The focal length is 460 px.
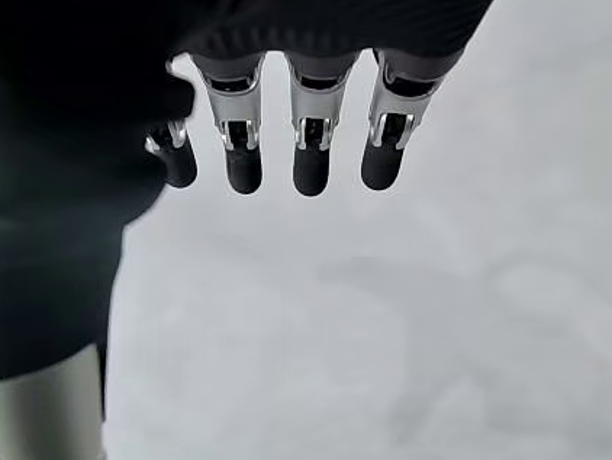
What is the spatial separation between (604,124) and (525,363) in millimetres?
196

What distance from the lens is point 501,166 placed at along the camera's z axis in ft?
1.124

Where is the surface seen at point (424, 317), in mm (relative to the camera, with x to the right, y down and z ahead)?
(83, 61, 320)

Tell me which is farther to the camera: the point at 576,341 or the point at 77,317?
the point at 576,341

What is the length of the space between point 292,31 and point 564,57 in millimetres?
350

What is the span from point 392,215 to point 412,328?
8.0cm

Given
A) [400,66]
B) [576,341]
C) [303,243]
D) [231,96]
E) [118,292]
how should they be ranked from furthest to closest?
1. [576,341]
2. [303,243]
3. [118,292]
4. [231,96]
5. [400,66]

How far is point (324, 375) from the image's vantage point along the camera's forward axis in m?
0.291

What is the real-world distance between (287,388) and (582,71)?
0.320 m

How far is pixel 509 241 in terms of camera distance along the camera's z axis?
0.347 meters

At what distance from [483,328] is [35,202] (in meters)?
0.339

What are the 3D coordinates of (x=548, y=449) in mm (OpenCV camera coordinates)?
(198, 179, 367)

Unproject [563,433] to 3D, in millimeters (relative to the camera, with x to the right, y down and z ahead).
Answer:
(212, 168, 373)

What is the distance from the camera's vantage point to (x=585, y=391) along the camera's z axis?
0.380 m

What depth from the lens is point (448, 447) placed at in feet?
1.081

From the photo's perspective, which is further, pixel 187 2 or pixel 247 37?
pixel 247 37

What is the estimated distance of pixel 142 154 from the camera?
6.3cm

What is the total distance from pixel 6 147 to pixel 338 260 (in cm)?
25.2

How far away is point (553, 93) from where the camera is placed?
35.9cm

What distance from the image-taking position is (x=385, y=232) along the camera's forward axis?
0.307 metres

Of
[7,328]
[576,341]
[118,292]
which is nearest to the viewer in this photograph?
[7,328]

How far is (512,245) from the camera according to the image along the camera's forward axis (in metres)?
0.349
